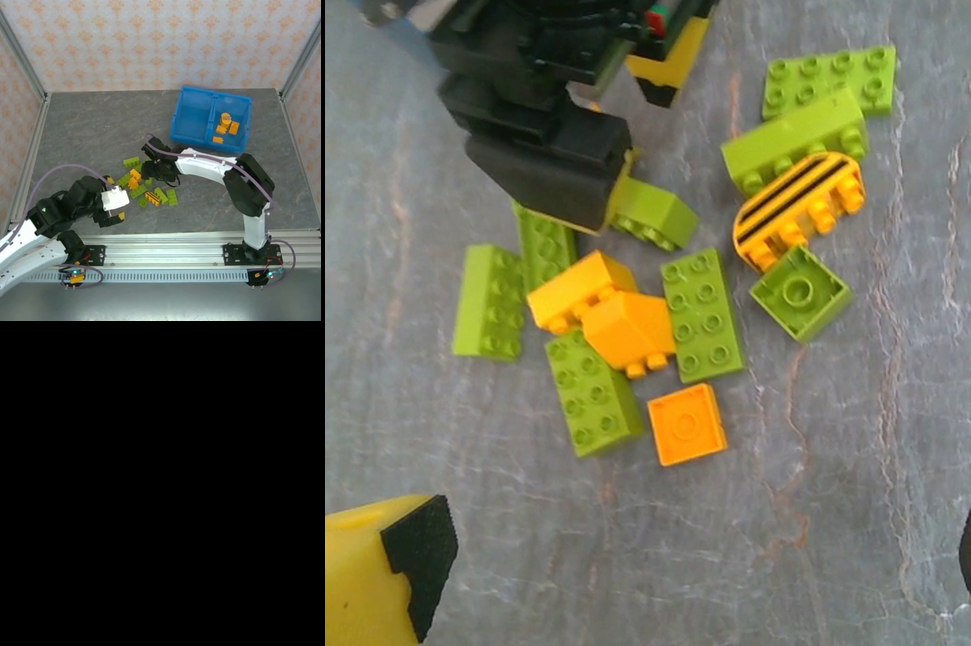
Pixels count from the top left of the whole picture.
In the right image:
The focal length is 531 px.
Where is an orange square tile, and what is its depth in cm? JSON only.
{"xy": [689, 424], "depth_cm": 25.2}
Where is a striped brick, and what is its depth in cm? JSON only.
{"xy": [796, 207], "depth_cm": 23.1}
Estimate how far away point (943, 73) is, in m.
0.25
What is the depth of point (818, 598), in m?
0.23
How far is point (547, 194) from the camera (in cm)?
20.5
